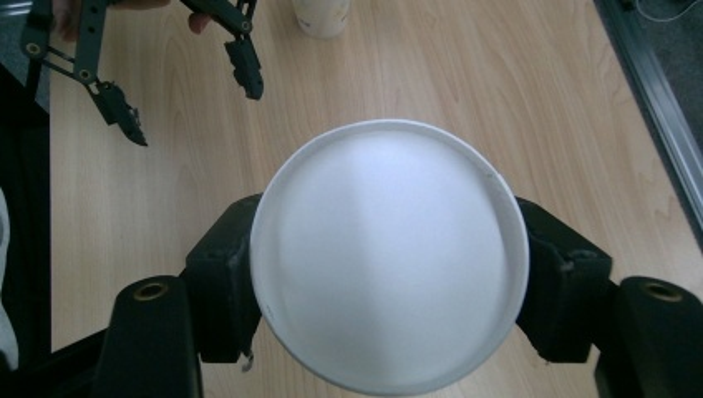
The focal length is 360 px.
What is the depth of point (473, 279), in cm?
7.6
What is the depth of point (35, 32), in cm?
17.9
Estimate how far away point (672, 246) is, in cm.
34.6
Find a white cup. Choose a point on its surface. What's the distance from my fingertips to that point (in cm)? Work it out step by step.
Where the fingertips would meet: pixel (379, 219), depth ≈ 11.2 cm
White cup: pixel (329, 19), depth ≈ 35.9 cm
Forward = object depth − fingertip depth = 35.9 − 11.2 = 24.7 cm
Right of the fingertips ≈ -3.1 cm
Down from the fingertips ≈ -18.6 cm
Distance = √(forward² + right² + down²) = √(24.7² + (-3.1)² + (-18.6)²) = 31.1 cm
